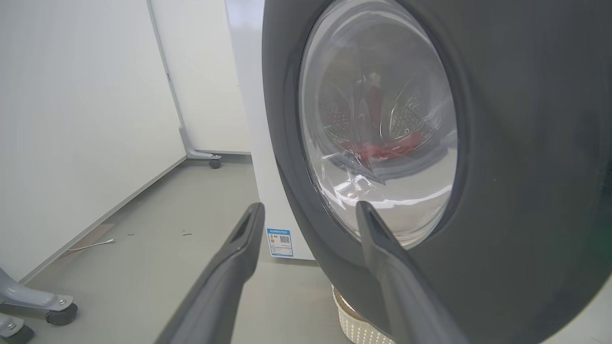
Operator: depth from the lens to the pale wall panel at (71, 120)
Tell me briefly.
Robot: I'd say 68 cm.
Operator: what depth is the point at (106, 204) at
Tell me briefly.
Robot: The camera is 82 cm from the point at (106, 204).
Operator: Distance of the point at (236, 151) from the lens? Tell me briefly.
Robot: It's roughly 114 cm from the lens.
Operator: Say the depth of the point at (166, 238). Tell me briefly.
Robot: Maybe 78 cm.
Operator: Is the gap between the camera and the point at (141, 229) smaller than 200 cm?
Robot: Yes.
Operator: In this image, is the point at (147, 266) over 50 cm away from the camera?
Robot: Yes.
